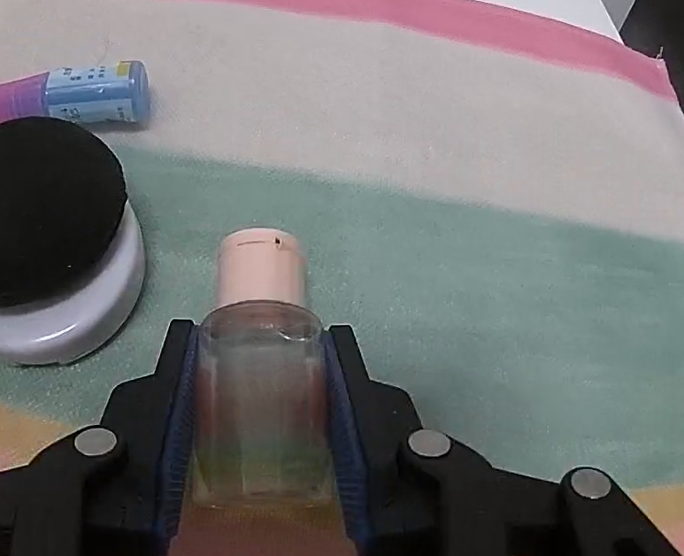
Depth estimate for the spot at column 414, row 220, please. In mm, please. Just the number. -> 160
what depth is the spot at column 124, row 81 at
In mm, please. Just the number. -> 145
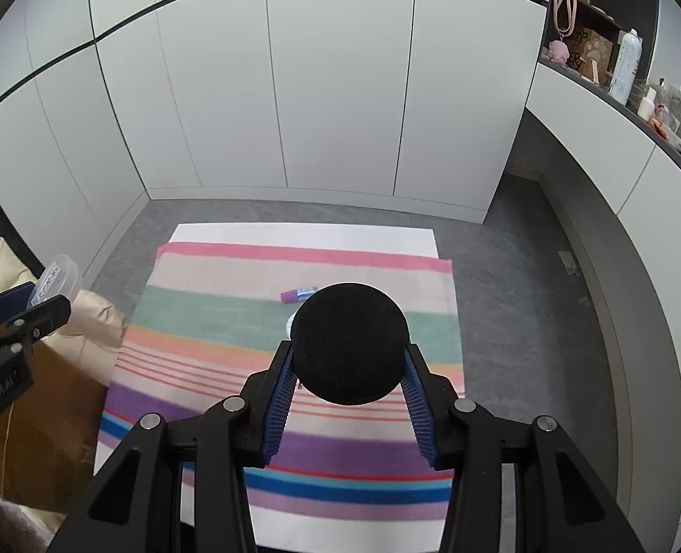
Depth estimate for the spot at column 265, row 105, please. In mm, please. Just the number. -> 924
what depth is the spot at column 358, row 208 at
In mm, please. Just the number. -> 1260
